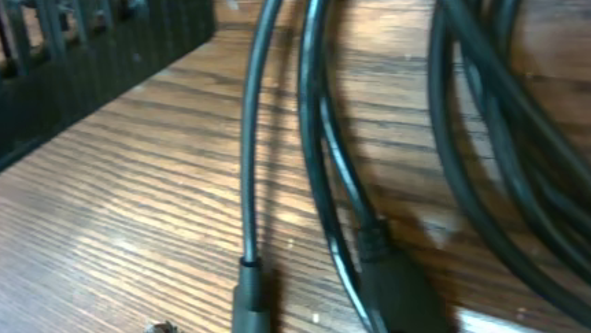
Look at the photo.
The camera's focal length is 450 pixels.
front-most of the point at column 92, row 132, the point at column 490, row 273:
The point at column 490, row 273
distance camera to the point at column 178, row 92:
13.5 cm
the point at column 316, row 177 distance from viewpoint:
11.0 cm
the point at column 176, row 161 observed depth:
14.1 cm
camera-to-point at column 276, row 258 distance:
12.9 cm
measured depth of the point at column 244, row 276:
12.4 cm
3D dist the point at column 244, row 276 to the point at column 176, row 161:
4.4 cm
